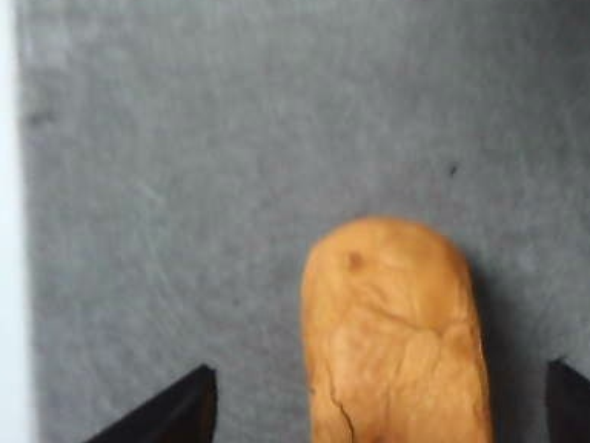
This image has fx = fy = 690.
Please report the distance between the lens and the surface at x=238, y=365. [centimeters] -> ~21.9 centimeters.
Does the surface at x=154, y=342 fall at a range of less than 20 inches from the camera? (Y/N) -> Y.
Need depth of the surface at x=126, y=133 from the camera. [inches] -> ~9.8 inches.
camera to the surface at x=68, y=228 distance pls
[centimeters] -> ~24.2 centimeters.
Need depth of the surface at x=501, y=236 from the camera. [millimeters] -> ~218 millimeters.
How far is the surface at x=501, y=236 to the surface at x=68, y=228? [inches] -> ~5.6 inches.
